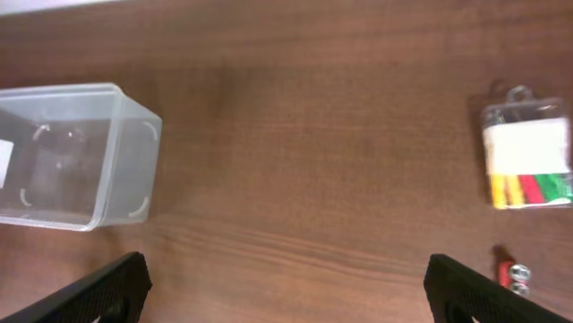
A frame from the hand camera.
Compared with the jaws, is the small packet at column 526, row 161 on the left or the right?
right
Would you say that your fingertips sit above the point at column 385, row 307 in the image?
yes
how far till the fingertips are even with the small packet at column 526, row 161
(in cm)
18.7 centimeters
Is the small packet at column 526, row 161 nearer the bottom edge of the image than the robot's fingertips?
no
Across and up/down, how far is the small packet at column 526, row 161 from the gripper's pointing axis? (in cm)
23.8 centimeters right, 4.7 centimeters down
